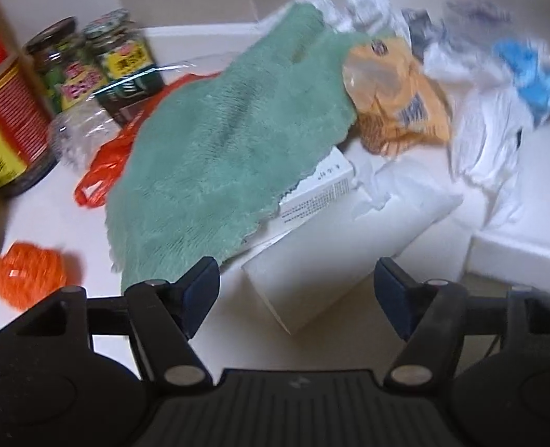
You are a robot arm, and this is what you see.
> What's the 3D distance pixel (540,76) to pixel (194,42)?
About 32.7 centimeters
> Quick one: depth of pixel (540,76)?
About 20.1 centimeters
> Along the viewing direction, how far away is pixel (131,260)?
About 21.3 centimeters
> Range to pixel (194,42)?
About 36.9 centimeters
